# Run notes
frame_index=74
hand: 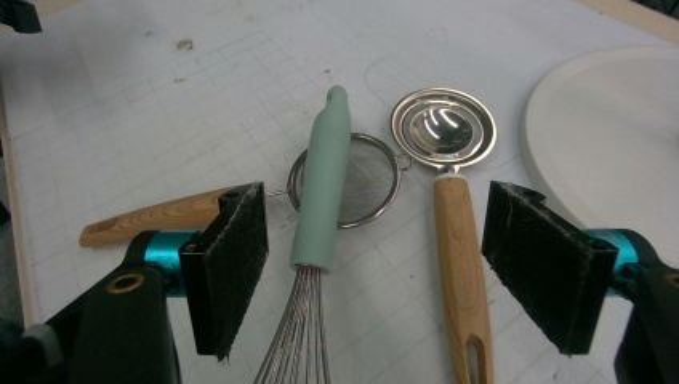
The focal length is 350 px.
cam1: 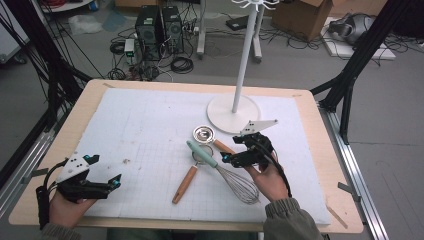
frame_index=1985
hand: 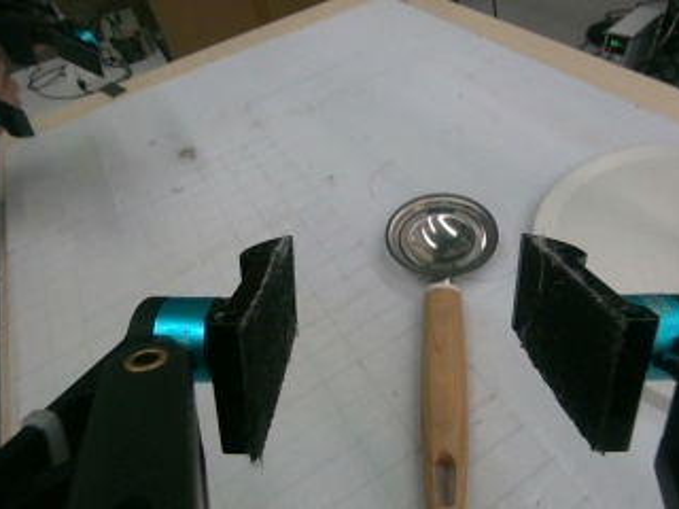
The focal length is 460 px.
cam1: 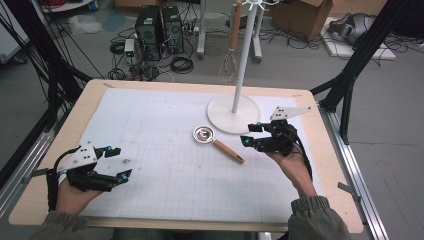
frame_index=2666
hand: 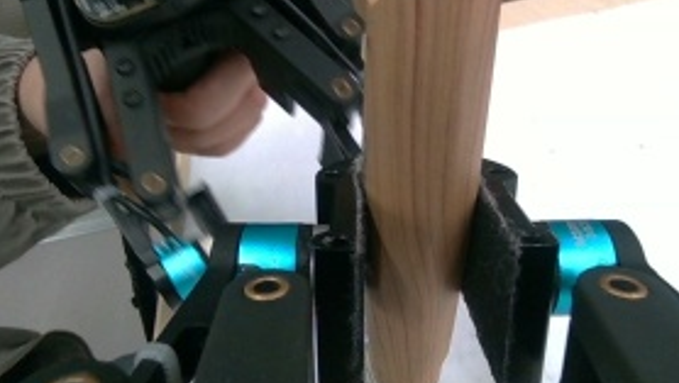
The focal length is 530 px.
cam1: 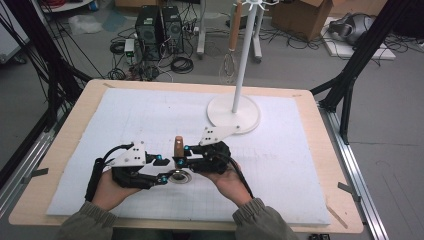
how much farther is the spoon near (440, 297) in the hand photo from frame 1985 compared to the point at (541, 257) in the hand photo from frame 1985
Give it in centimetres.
16.4 centimeters
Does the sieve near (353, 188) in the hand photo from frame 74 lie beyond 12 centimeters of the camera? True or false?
true
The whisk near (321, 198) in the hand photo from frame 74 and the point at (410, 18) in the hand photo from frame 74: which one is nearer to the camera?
the whisk near (321, 198) in the hand photo from frame 74
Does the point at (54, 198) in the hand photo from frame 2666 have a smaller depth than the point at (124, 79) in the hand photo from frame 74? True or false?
true
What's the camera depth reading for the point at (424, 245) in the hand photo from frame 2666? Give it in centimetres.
9.1 centimeters
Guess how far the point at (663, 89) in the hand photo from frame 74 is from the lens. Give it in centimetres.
24.1 centimeters
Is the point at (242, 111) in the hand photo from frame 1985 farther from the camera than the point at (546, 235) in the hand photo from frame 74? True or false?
true
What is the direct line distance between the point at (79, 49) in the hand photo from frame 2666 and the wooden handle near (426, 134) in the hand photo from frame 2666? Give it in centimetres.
12.1 centimeters
